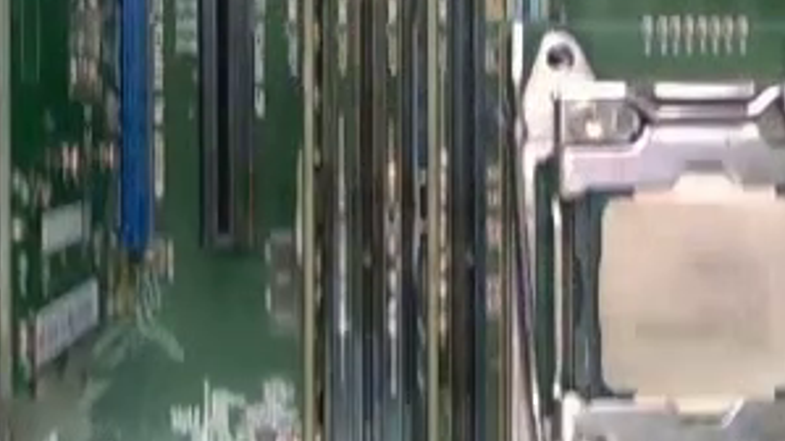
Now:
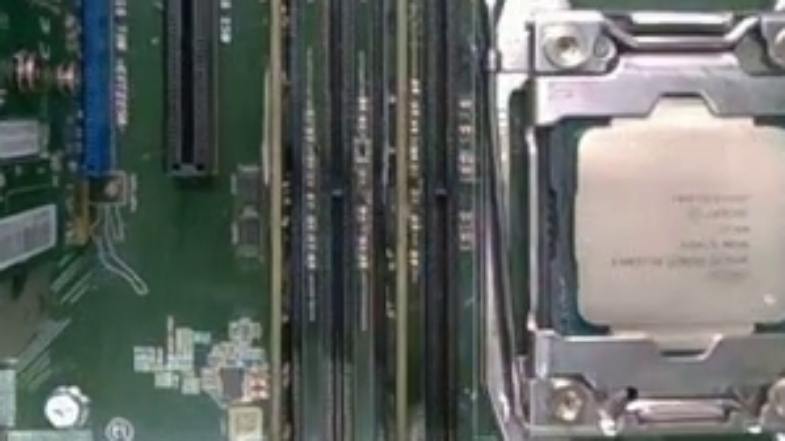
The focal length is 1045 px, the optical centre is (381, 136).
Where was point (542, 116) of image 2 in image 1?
[567, 187]
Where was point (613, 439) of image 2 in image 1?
out of view
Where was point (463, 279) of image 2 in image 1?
[490, 344]
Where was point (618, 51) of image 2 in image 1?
[641, 123]
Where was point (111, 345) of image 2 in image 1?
[149, 405]
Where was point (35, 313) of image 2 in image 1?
[78, 387]
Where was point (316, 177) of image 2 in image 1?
[347, 246]
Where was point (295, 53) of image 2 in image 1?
[327, 127]
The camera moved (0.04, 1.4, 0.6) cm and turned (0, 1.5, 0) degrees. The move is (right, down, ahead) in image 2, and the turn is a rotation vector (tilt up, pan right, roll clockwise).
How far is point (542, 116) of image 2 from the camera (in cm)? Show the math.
Match in image 1: (567, 187)
Lens distortion: small
Corrected for the turn = (567, 187) rotated by (0, -1.5, 0) degrees = (539, 187)
Parallax in y = 187 - 116 = 71 px
Pixels from centre = 187 - 136 = 51 px
Depth = (focal length * move down - pixels from centre * move ahead) / parallax = (1045 * 1.4 - 51 * 0.6) / 71 = (1463 - 30.6) / 71 = 1432.4 / 71 = 20.2 cm
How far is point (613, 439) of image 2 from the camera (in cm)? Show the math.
Match in image 1: out of view, so can't triangulate
Depth by eye ≈ 20.8 cm
